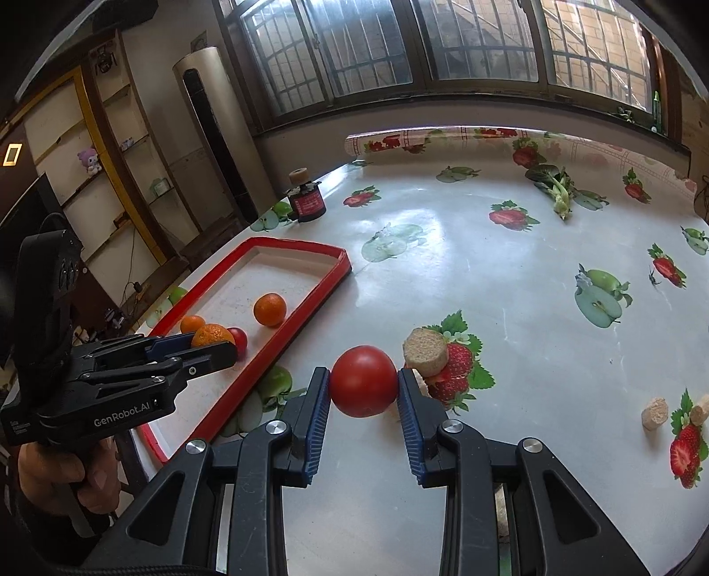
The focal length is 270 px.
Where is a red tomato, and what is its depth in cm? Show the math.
Pixel: (363, 376)
Edge pixels: (363, 345), (363, 417)
Apparent size = 417 - 345 = 72 px
Physical size ≈ 3.2 cm
Depth = focal length × physical size / apparent size = 270 × 3.2 / 72 = 12.0 cm
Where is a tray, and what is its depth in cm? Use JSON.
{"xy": [301, 270], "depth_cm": 35.1}
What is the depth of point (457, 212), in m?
0.367
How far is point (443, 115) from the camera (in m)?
1.059
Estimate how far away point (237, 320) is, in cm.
31.5
